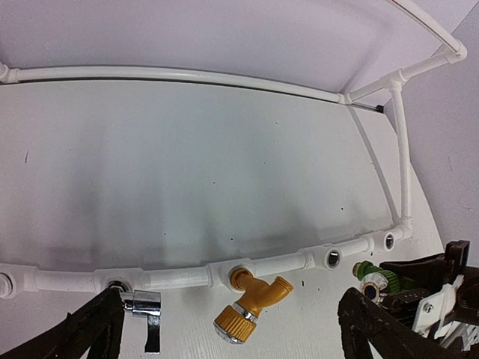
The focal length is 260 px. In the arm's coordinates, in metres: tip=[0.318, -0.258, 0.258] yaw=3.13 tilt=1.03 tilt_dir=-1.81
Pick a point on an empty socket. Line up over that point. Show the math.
Empty socket: pixel (331, 259)
Going straight down, the gripper lands at: (165, 308)
Offset right in the image ≈ 0.229 m
Offset up in the image ≈ 0.069 m
Image right, in the arm's axes = (cos(yaw), sin(yaw)) = (cos(3.13), sin(3.13)) = (-1.000, 0.012)
Image up, in the arm's axes = (-sin(yaw), cos(yaw)) = (-0.012, -1.000)
Move = offset right · image right + offset up · image up = 0.229 · (-1.000, 0.012) + 0.069 · (-0.012, -1.000) = (-0.230, -0.066) m
Target = tip + move = (0.318, -0.258) + (-0.230, -0.066) = (0.088, -0.324) m
Distance to move = √((-0.230)² + (-0.066)²) = 0.239 m
Lined up to begin with (within 0.02 m)? 0.239 ≥ 0.02, so no
